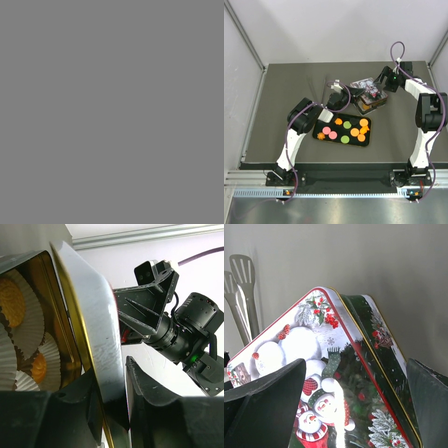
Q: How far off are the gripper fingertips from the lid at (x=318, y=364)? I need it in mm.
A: 32
